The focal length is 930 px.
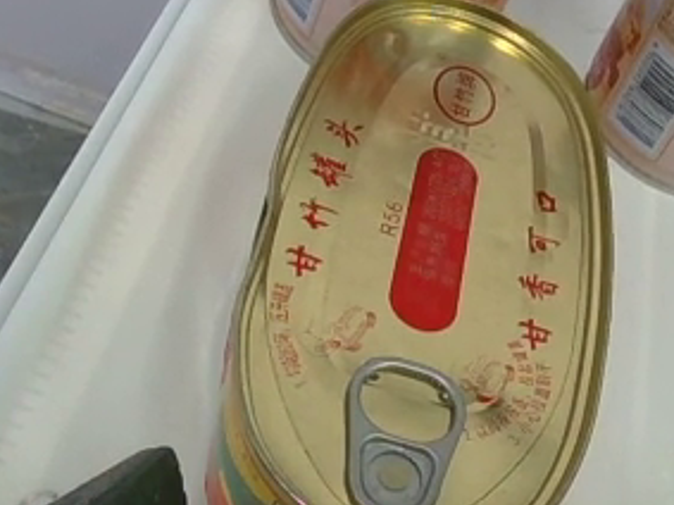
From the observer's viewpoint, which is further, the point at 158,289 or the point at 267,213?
the point at 158,289

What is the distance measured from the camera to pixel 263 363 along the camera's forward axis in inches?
6.34

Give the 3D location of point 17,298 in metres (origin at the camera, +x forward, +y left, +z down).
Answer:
(0.201, 0.065, 0.010)

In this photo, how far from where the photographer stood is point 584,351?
17.7 cm

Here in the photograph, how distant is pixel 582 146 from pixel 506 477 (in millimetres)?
90

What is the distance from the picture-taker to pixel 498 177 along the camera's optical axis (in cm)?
20.5

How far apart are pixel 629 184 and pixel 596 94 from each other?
0.03m

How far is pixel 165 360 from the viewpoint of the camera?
20.1cm

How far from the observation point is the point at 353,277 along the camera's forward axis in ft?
0.58

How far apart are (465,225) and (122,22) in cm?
46.4

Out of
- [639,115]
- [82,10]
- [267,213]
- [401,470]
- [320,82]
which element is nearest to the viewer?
[401,470]

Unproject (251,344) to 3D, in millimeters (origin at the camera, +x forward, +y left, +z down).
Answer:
(163, 14, 16)

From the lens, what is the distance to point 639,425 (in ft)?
0.71

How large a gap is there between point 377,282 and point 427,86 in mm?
59

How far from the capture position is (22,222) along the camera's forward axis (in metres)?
0.60

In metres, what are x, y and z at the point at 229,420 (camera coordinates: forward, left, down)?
(0.161, 0.018, 0.029)

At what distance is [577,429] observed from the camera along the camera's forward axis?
165 millimetres

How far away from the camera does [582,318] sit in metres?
0.18

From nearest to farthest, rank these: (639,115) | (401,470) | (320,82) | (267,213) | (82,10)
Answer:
1. (401,470)
2. (267,213)
3. (320,82)
4. (639,115)
5. (82,10)

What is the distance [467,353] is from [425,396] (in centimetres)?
1.4

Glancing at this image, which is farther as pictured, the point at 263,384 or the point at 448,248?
the point at 448,248

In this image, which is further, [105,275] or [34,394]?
[105,275]

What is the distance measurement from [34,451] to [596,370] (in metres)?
0.11
